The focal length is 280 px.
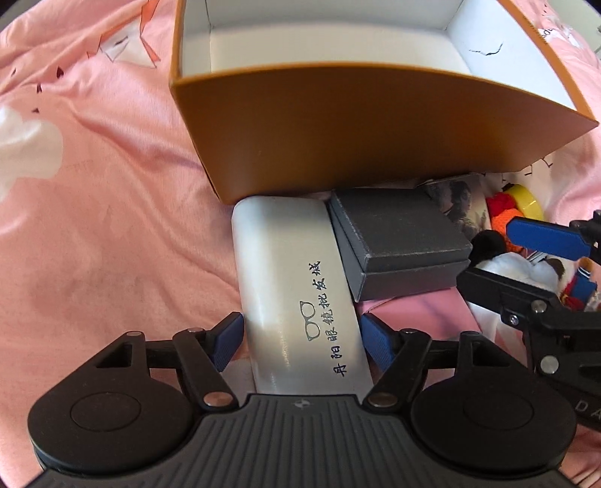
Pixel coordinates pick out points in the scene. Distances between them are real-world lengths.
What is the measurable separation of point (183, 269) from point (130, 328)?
5.2 cm

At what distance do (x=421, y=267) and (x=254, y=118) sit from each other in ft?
0.37

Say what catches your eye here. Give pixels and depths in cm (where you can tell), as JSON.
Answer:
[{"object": "white glasses case", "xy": [297, 285]}, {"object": "pink bedsheet", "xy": [94, 225], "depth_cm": 12.9}, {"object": "orange box", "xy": [338, 131]}]

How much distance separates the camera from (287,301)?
0.14 m

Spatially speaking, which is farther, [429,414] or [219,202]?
[219,202]

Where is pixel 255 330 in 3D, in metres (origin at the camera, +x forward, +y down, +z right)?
(0.138, 0.040, -0.024)

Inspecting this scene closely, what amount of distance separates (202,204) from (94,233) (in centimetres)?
7.4

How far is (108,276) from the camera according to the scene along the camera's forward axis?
0.396 feet

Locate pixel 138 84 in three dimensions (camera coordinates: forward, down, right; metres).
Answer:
(0.176, -0.141, -0.138)

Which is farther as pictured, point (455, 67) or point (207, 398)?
point (455, 67)

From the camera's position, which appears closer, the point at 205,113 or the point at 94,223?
the point at 205,113

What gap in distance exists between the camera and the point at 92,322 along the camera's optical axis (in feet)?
0.34

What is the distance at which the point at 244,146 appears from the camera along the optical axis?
0.393 ft

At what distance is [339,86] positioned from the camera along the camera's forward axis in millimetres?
92

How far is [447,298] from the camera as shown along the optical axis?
156 millimetres

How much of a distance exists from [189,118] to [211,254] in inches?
3.74

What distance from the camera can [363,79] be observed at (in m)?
0.09

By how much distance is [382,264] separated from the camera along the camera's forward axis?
0.456ft
